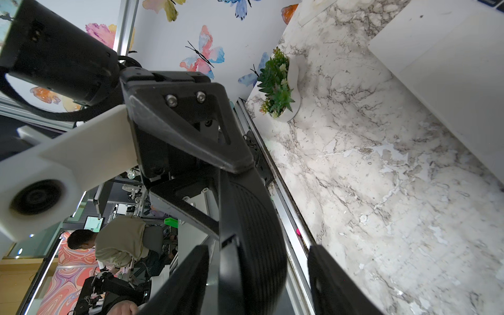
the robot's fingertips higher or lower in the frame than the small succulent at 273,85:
Lower.
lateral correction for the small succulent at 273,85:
Right.
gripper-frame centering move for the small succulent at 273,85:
1.7 in to the right, 1.7 in up.
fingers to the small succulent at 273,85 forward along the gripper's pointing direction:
14.5 in.
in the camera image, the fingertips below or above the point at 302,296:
Above.
